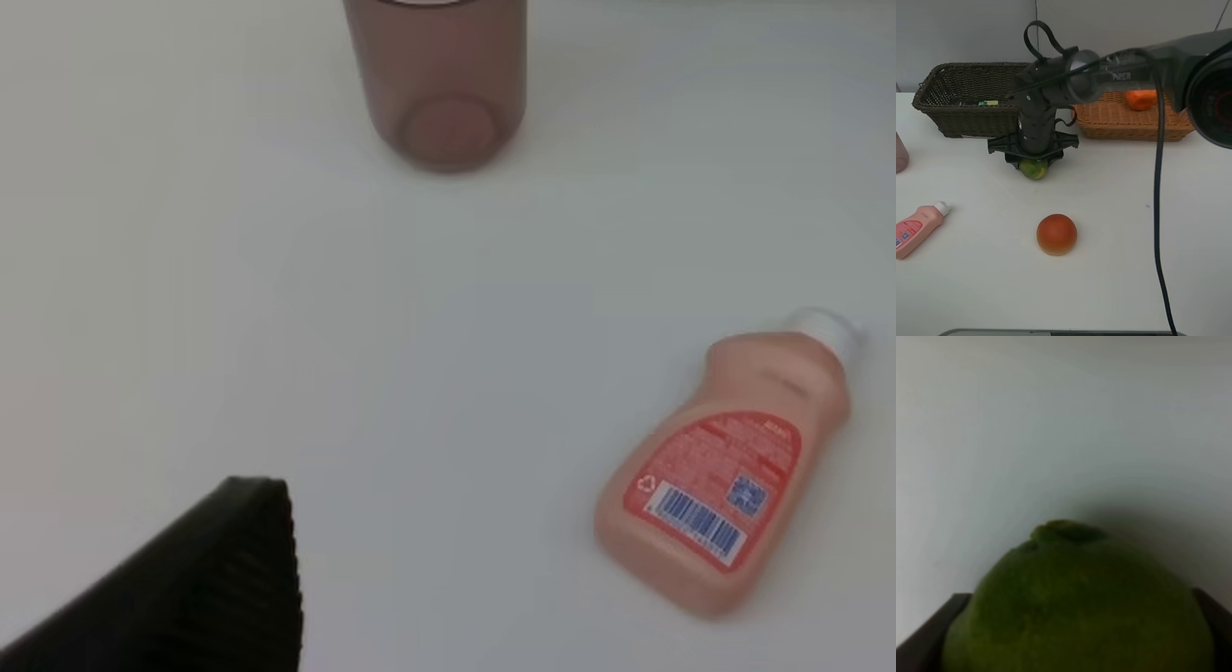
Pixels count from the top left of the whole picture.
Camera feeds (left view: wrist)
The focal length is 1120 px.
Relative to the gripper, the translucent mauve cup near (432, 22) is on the left.
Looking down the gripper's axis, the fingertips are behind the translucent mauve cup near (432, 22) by 28.0 cm.
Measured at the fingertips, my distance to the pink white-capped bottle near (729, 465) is 24.6 cm.
